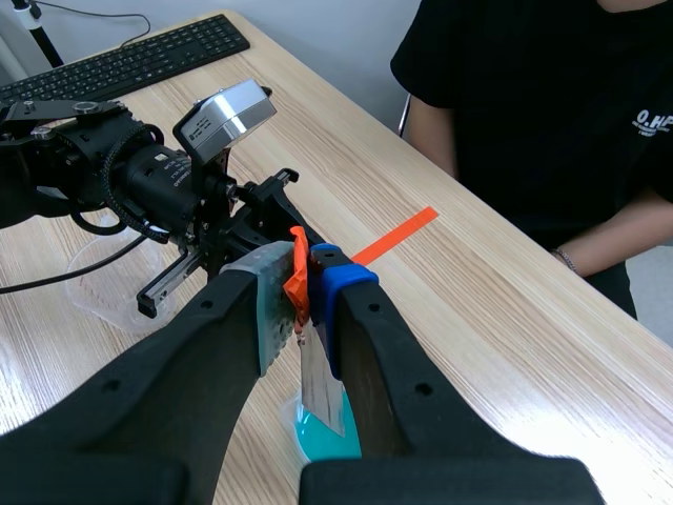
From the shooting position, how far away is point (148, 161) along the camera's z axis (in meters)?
0.27

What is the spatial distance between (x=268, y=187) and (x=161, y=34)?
681mm

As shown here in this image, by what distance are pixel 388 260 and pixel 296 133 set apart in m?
0.27

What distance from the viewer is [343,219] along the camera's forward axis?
55.0cm

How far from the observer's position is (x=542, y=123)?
551 mm

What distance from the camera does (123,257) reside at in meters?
0.52

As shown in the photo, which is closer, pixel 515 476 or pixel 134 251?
pixel 515 476

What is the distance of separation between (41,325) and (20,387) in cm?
7.0

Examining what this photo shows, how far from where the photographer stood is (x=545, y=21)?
0.48m

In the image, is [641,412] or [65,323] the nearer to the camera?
[641,412]

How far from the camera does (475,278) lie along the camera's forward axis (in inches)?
19.73

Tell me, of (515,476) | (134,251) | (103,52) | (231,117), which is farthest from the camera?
(103,52)

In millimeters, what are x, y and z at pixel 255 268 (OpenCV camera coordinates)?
(-23, 5, 106)

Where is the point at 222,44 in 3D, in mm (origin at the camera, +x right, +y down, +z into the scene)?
(-223, -381, 756)

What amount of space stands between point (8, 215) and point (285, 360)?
0.906 feet

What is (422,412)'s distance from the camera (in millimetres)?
63

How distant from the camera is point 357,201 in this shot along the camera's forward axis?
0.57m

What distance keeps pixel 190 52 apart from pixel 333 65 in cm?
33.3

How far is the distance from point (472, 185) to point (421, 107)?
164 mm

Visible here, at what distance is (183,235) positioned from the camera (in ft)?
0.87

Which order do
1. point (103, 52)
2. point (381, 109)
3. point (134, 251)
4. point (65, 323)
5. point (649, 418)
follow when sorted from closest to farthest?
point (649, 418) → point (65, 323) → point (134, 251) → point (103, 52) → point (381, 109)

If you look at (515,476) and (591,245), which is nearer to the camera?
(515,476)

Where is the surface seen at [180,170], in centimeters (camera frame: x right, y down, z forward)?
(-10.6, -5.2, 26.7)
